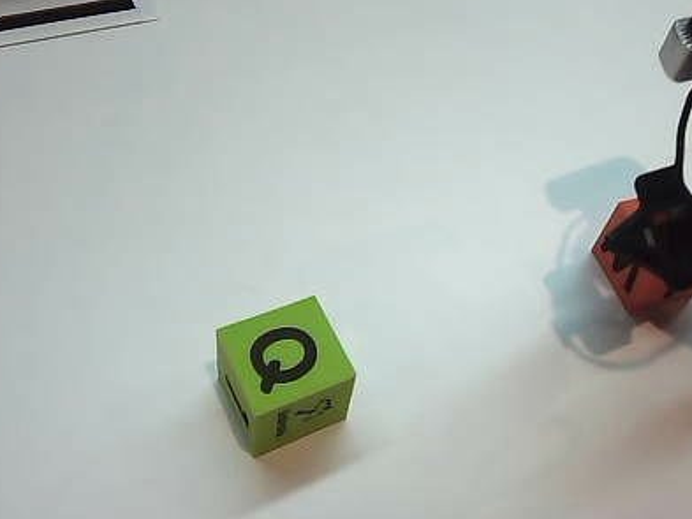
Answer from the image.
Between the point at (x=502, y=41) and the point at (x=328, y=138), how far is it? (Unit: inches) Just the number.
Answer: 7.2
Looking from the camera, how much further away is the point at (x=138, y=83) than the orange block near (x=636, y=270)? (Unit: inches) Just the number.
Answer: 4.0
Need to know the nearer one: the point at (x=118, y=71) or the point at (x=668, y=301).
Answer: point at (x=668, y=301)
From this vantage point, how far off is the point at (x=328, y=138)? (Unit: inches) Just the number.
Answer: 21.6
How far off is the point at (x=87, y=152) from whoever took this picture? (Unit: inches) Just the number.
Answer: 20.5
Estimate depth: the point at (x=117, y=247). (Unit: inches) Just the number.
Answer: 18.9
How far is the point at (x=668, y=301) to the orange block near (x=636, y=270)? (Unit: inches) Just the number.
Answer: 1.9
